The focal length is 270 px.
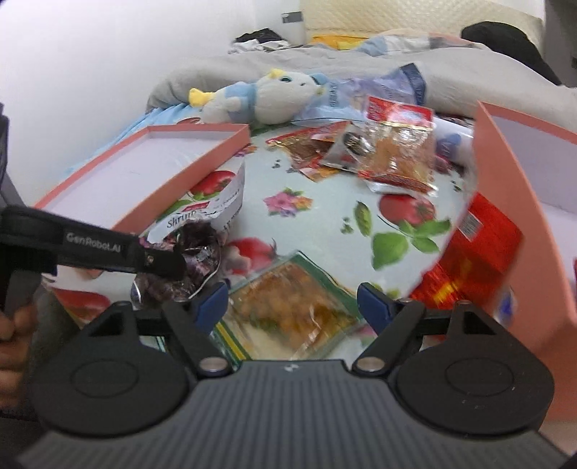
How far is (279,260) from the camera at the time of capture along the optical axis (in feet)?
0.80

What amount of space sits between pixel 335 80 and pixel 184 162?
1.037 feet

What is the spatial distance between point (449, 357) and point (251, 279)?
0.629 feet

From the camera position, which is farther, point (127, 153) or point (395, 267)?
point (127, 153)

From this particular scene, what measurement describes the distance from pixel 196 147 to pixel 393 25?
172.7cm

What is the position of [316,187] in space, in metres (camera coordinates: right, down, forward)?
(0.028, -0.045, 0.332)

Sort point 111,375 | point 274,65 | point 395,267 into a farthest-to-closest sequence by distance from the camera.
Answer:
point 274,65, point 395,267, point 111,375

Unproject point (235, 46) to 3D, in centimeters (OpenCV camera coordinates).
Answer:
(-42.2, -128.5, 160.7)

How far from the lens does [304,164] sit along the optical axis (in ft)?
1.24

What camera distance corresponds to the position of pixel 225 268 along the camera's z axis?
23.9cm

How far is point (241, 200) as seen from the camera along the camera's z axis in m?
0.25

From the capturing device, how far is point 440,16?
1.17 meters

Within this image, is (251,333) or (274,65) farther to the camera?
(274,65)

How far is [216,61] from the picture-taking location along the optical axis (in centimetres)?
69.8

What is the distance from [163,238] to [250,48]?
184.8cm

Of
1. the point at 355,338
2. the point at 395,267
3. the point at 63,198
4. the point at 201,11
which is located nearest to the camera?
the point at 355,338

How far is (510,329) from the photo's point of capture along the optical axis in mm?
86

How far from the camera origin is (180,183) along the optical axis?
0.33 metres

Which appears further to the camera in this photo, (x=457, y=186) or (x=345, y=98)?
(x=345, y=98)

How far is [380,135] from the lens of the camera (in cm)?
34.3

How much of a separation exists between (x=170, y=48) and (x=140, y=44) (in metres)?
0.22

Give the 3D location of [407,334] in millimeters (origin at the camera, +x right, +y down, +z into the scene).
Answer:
(33, 32, 68)

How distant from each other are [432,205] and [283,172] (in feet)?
0.66
